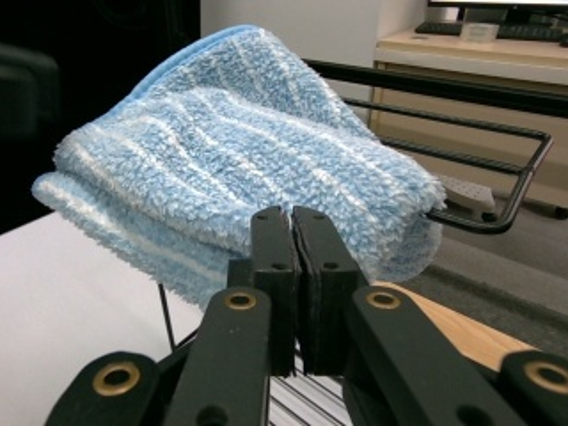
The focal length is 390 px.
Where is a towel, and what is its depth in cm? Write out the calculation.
Position in the image: (231, 137)
Endpoints: (168, 289), (338, 97)
Size in pixels = sqrt((338 - 168)^2 + (289 - 97)^2) = 256 px
True size ≈ 11.9 cm
Distance = focal length * true size / size in pixels = 390 * 11.9 / 256 = 18.1 cm
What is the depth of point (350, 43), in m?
1.300
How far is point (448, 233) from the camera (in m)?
1.572
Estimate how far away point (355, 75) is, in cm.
104.8
